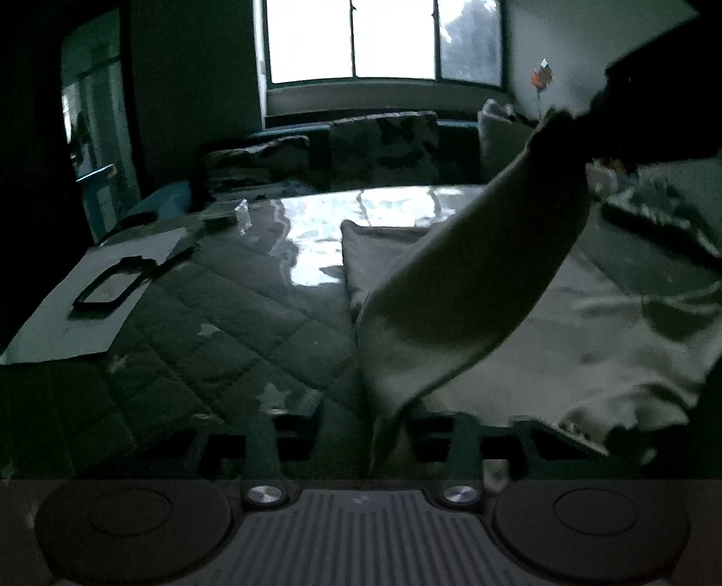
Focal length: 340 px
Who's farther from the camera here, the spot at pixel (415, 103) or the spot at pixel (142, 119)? the spot at pixel (415, 103)
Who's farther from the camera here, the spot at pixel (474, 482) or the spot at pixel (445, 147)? the spot at pixel (445, 147)
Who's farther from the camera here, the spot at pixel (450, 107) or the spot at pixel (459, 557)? the spot at pixel (450, 107)
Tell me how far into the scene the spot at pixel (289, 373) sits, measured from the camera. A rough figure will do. Approximately 0.2 m.
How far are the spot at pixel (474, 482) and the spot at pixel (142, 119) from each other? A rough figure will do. That's roughly 2.3 m.
